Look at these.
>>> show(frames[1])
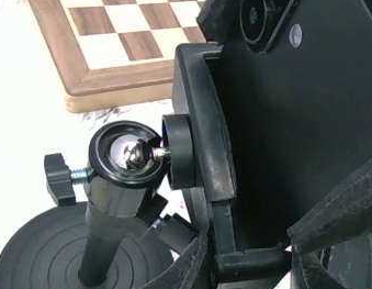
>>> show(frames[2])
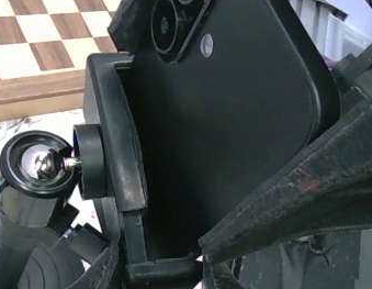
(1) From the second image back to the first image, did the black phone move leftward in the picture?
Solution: No
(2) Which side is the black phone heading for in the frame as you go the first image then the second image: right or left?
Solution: Left
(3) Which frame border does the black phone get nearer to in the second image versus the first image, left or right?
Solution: Left
